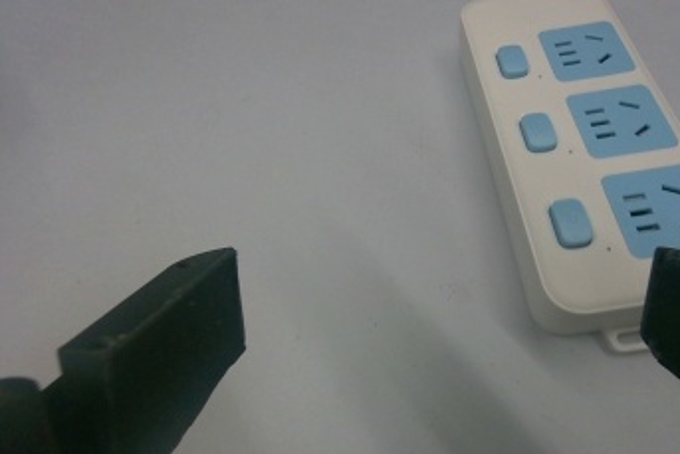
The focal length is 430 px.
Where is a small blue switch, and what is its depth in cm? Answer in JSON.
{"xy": [569, 217], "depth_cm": 15.0}
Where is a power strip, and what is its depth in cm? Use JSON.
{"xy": [609, 195], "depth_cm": 15.3}
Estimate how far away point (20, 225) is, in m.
0.218
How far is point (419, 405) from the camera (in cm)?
15.4
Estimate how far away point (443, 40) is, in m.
0.248
